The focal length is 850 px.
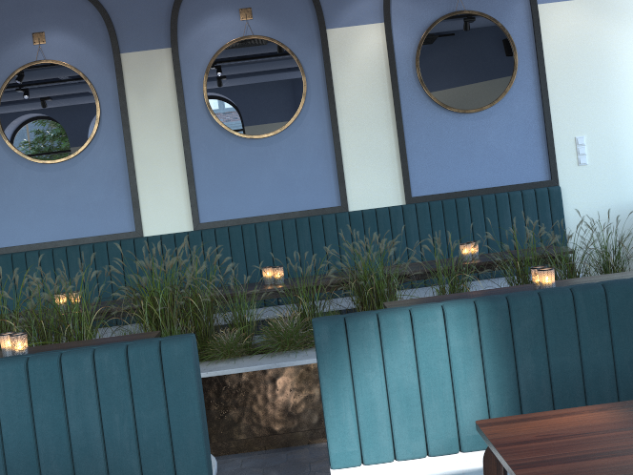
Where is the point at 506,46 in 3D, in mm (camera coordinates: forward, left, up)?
(7008, -1592, 1600)

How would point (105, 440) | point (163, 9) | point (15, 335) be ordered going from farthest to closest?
point (163, 9), point (15, 335), point (105, 440)

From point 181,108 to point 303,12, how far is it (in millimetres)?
1287

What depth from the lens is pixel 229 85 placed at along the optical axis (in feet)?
22.9

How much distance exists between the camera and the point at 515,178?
7086 mm

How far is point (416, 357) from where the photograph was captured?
2846 mm

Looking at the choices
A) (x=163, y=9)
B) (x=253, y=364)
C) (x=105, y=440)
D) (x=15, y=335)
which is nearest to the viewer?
(x=105, y=440)

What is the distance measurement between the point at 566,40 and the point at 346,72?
6.14 feet

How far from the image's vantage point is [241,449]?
4.67 meters

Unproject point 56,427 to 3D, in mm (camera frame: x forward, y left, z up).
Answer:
(2814, 854, -624)

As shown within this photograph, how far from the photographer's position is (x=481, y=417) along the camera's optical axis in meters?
2.85

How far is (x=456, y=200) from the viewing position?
7.02m

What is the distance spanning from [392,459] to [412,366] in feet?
1.04

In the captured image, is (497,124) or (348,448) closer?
(348,448)

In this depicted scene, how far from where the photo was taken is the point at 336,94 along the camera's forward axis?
7007mm

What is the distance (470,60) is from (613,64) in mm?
1212

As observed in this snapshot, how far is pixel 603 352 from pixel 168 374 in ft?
4.76

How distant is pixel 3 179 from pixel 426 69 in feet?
11.9

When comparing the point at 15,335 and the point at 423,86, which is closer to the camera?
the point at 15,335

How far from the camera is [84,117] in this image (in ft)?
22.8

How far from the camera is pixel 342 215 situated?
6.99 meters

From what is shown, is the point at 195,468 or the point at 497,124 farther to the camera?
the point at 497,124

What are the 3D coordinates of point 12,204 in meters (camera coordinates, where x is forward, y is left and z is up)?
(6.99, 2.51, 0.27)
